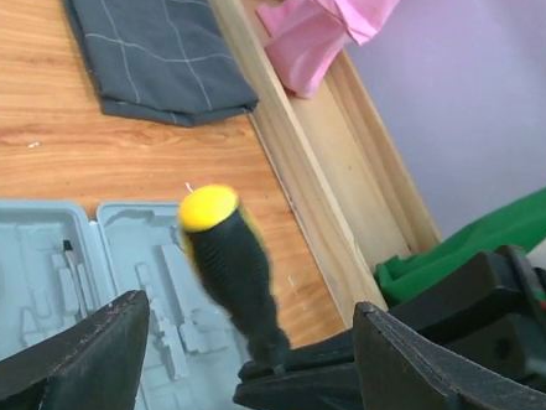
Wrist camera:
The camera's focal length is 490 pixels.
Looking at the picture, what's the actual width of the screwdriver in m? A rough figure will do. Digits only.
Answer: 0.02
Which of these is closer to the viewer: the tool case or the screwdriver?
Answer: screwdriver
